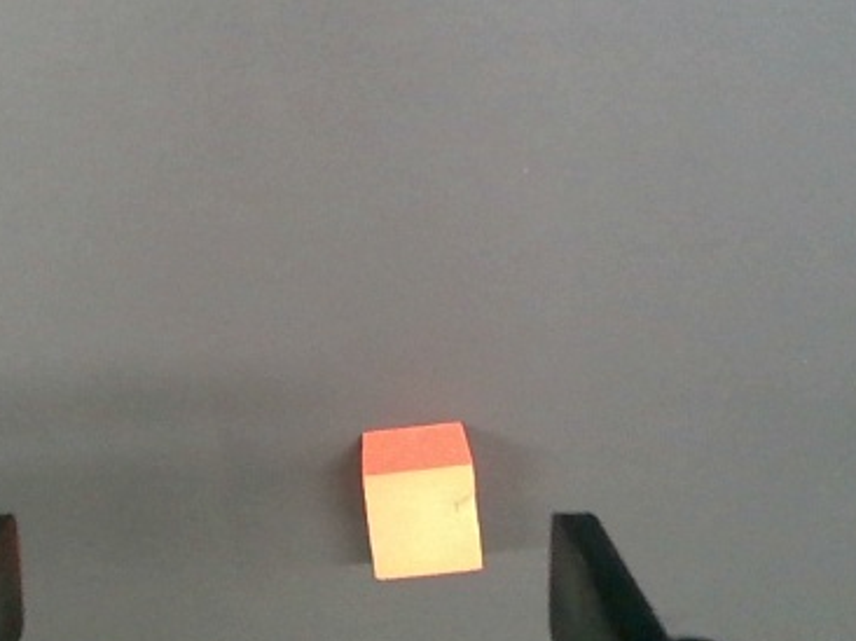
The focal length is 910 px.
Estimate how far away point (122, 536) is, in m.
0.567
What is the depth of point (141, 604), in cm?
57.5
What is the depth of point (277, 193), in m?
0.528
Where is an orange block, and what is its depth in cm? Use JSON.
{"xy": [417, 469], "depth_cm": 50.1}
